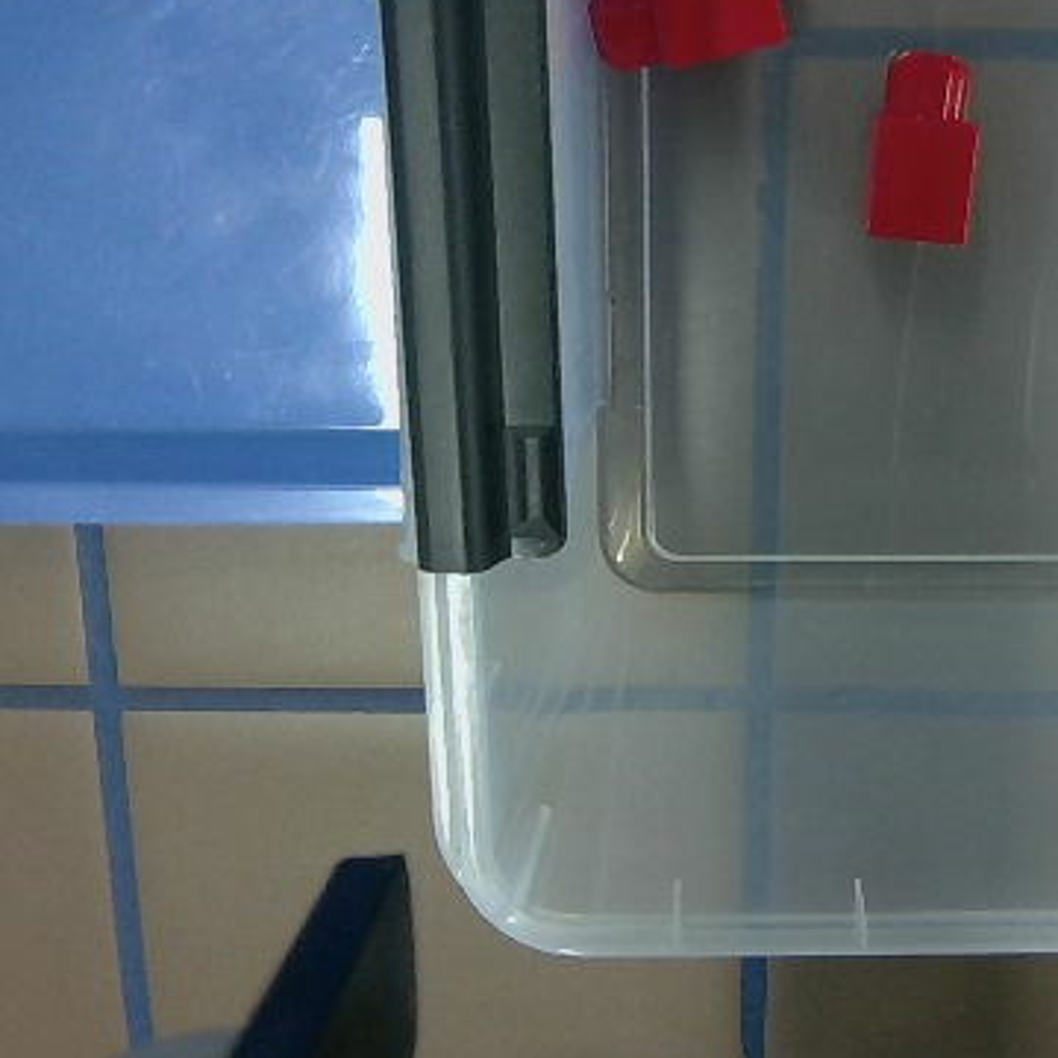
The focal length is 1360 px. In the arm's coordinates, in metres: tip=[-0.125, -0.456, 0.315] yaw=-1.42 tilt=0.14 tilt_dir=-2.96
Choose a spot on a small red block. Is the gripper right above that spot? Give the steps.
Small red block: at (924, 171)
Going straight down, the gripper lands at: (745, 335)
Error right in the image: about 0.054 m
Error up in the image: about 0.058 m
Image right, in the arm's axes = (cos(yaw), sin(yaw)) = (cos(-1.42), sin(-1.42)) = (0.150, -0.989)
Image up, in the arm's axes = (-sin(yaw), cos(yaw)) = (0.989, 0.150)
Move = error right * image right + error up * image up = 0.054 * (0.150, -0.989) + 0.058 * (0.989, 0.150) = (0.065, -0.045) m
Goal = tip + move = (-0.125, -0.456) + (0.065, -0.045) = (-0.060, -0.501) m
Length of the move = sqrt(0.065^2 + (-0.045)^2) = 0.079 m
Lined up (within 0.02 m)? 0.079 >= 0.02, so no
